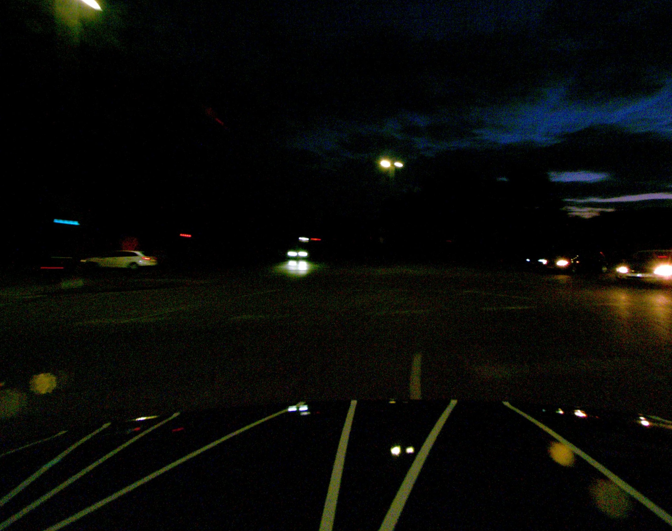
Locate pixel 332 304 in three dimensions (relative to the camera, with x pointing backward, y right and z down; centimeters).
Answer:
(-897, -6, 116)

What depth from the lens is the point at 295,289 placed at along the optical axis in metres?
12.3

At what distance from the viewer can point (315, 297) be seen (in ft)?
33.7

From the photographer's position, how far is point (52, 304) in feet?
31.1

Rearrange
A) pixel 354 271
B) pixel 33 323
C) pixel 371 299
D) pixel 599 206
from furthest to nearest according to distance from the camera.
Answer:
pixel 599 206, pixel 354 271, pixel 371 299, pixel 33 323

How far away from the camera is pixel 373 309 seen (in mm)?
8184

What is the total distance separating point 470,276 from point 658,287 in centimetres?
772

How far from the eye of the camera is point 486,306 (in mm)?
8297

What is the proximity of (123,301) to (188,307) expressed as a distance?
2662mm

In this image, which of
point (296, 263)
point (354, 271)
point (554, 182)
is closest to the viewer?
point (354, 271)

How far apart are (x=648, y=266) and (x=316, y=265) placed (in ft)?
72.0

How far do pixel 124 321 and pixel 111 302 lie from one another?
3177 mm

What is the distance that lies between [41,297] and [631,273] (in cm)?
2213

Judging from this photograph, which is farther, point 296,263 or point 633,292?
point 296,263

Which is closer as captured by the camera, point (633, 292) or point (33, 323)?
point (33, 323)

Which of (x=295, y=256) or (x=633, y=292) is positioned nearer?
(x=633, y=292)

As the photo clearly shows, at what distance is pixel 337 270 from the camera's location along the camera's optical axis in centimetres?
2173

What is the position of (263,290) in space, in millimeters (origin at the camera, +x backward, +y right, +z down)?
(-11947, -2824, 970)

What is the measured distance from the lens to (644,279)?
11.3 m

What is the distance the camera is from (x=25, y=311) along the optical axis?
8455 mm

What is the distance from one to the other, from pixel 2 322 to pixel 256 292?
6.28 m

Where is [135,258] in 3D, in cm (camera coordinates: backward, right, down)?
(-2103, -1350, -51)

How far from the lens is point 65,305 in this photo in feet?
30.3
